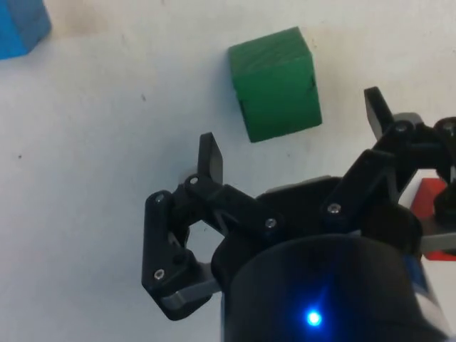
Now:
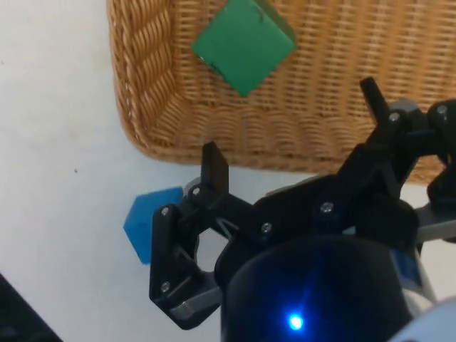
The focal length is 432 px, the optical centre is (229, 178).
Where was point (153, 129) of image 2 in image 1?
out of view
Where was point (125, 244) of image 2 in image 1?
out of view
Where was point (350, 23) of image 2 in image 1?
out of view
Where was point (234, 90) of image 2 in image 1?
out of view
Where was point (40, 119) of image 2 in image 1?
out of view
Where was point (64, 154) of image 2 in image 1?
out of view
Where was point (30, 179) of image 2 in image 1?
out of view
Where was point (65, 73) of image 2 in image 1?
out of view
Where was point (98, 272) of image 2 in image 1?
out of view
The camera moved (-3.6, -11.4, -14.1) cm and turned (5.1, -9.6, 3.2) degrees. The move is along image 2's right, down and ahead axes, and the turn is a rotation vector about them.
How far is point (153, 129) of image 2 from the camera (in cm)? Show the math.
Same point in image 1: out of view, so can't triangulate
Depth by eye ≈ 33.2 cm
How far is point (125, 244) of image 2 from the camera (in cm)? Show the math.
Same point in image 1: out of view, so can't triangulate
Depth by eye ≈ 46.8 cm
